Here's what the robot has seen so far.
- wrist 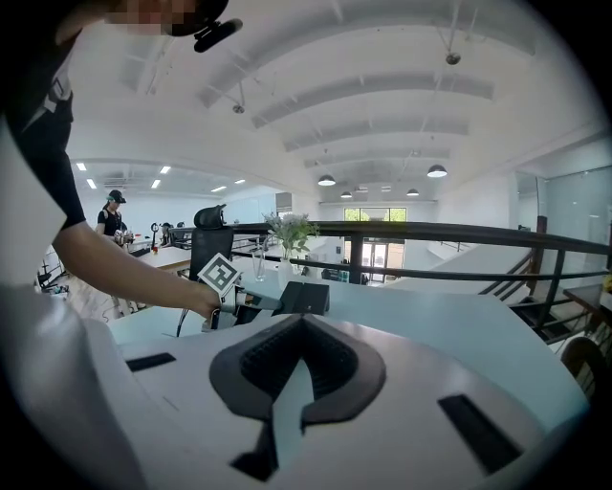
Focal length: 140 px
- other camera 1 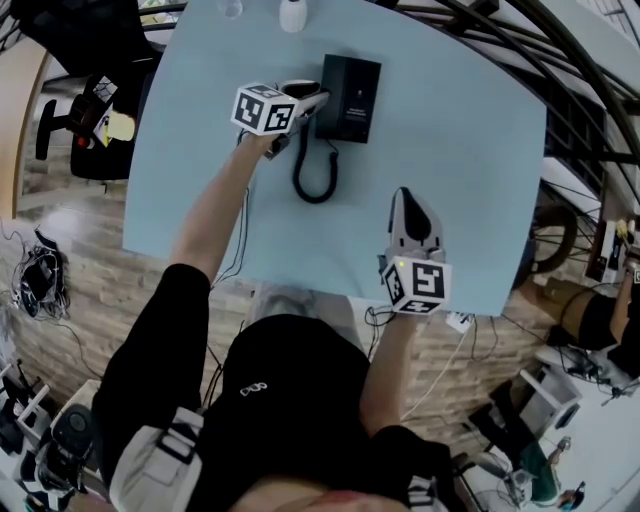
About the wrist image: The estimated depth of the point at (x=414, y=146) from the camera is 344 cm.
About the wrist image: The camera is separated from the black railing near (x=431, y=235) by 51 cm.
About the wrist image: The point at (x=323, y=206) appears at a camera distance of 749 cm.
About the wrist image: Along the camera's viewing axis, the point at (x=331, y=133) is 373 cm out.
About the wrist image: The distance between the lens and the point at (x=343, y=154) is 475 cm.
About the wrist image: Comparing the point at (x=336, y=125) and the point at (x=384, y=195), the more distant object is the point at (x=384, y=195).
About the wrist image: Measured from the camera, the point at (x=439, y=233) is 49 cm away.
